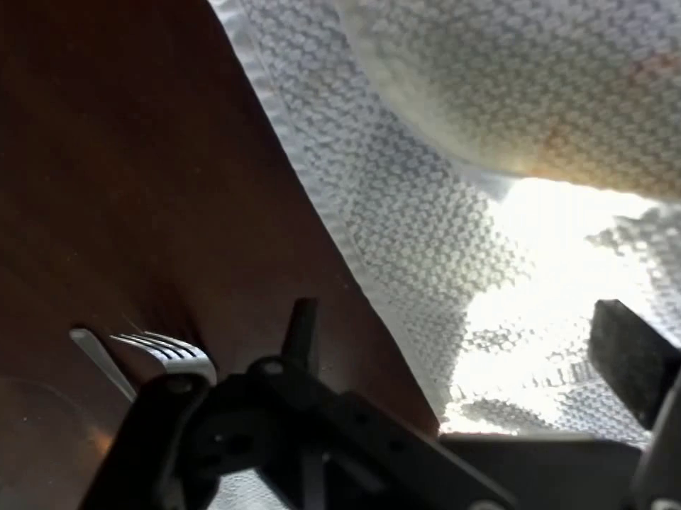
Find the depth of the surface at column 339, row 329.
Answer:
24.1 centimeters
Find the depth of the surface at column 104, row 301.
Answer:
25.5 centimeters
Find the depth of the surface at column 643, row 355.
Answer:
12.9 centimeters
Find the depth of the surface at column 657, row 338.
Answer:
12.6 centimeters
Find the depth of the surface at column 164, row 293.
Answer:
24.5 centimeters
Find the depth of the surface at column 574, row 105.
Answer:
15.7 centimeters
